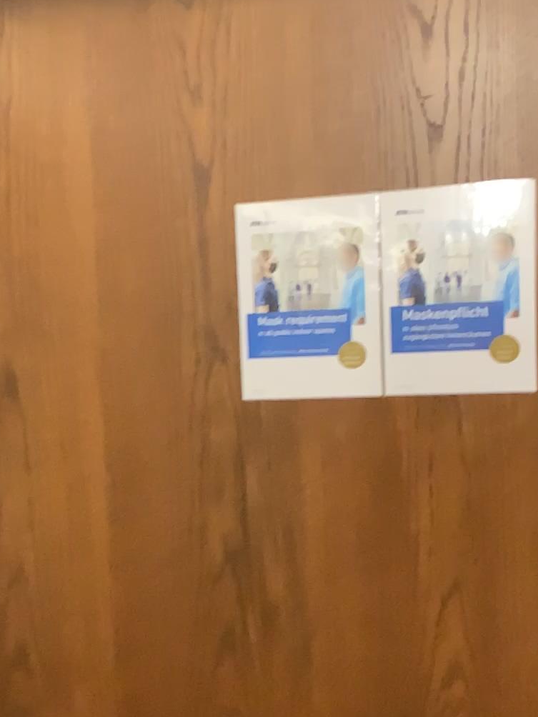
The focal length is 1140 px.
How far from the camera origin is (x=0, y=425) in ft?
5.93

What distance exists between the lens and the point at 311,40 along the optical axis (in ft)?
5.56

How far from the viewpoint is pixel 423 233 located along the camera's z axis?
5.51 feet

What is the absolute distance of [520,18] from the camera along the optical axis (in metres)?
1.64

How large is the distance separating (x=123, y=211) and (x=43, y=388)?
1.01 feet

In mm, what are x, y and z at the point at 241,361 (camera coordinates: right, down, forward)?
(-42, 5, 1743)

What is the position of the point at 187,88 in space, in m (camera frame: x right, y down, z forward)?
(-0.12, -0.41, 1.73)

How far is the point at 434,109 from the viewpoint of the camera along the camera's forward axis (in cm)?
167

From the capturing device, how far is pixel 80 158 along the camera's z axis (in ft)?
5.79

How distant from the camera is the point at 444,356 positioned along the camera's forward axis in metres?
1.68

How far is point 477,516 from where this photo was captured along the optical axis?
1.68 metres

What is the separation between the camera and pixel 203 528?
176 centimetres

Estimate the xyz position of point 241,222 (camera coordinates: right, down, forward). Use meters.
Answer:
(-0.04, -0.20, 1.72)
